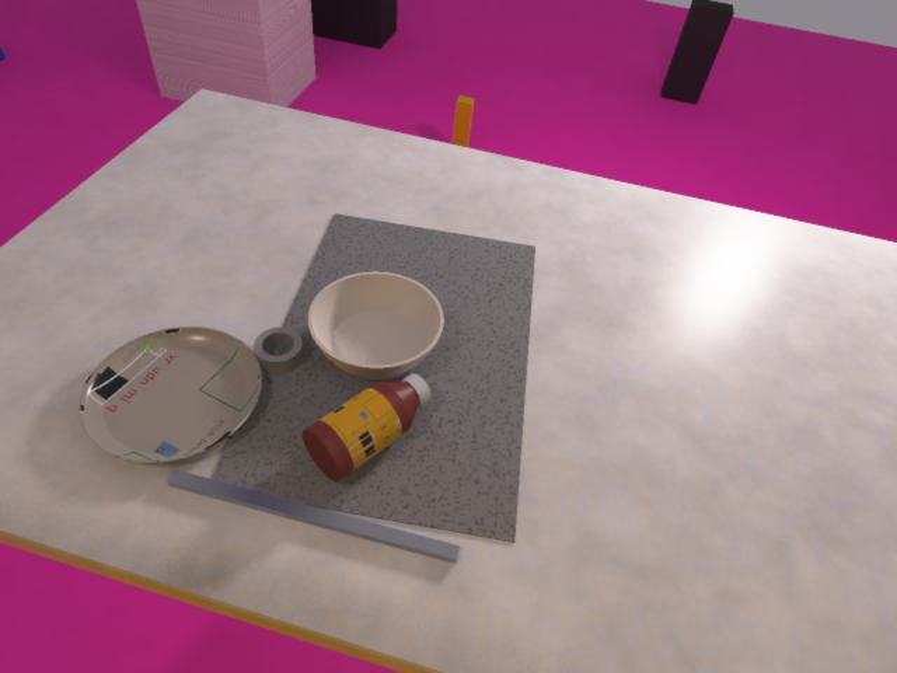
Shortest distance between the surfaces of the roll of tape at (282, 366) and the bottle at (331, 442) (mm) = 88
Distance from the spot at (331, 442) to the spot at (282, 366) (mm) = 137
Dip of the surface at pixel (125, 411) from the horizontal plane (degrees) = 0
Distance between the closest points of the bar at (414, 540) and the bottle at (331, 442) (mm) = 25
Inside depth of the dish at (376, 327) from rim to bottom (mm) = 39
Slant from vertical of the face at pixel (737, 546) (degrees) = 90
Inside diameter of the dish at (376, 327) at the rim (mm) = 131
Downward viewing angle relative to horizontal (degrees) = 47
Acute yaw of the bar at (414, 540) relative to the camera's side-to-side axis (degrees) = 13
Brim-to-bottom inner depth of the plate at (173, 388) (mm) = 12
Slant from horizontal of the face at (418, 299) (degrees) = 68
